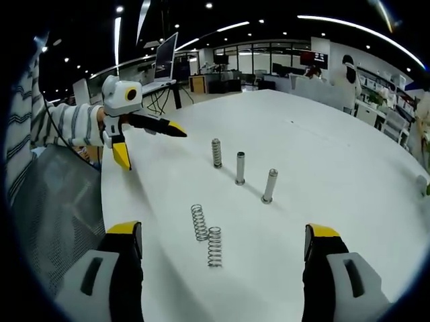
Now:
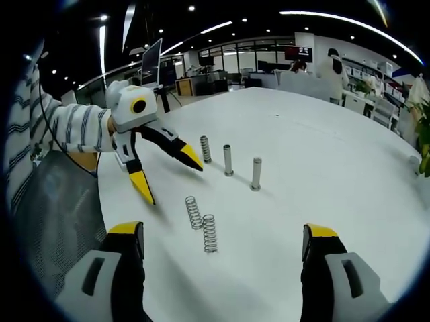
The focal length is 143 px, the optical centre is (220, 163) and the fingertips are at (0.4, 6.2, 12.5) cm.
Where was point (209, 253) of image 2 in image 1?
[212, 268]
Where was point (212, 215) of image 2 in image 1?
[219, 227]
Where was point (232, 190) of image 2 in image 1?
[241, 200]
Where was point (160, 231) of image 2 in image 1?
[162, 235]
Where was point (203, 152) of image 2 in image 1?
[214, 156]
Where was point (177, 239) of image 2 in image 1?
[179, 246]
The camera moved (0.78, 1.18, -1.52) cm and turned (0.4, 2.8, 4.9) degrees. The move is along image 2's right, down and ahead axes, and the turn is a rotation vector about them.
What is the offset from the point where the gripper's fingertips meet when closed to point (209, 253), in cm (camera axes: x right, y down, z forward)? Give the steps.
In image 1: (212, 268)
Lens distortion: too large to triangulate
Depth by eye ≈ 14.9 cm
Right of the camera ≈ -1.3 cm
Down from the camera ≈ 11.0 cm
From the fingertips = (right, down, depth) − fingertips = (-1.3, 11.0, 14.9) − (0.4, 6.2, 12.5) = (-1.7, 4.8, 2.4) cm
If I closed now, would that point be between the fingertips? no
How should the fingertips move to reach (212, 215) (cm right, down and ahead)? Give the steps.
In image 1: (219, 227)
Lens distortion: too large to triangulate
Depth by eye ≈ 18.6 cm
Right of the camera ≈ -1.0 cm
Down from the camera ≈ 7.0 cm
From the fingertips = (right, down, depth) − fingertips = (-1.0, 7.0, 18.6) − (0.4, 6.2, 12.5) = (-1.4, 0.8, 6.1) cm
If I closed now, would that point be between the fingertips? no
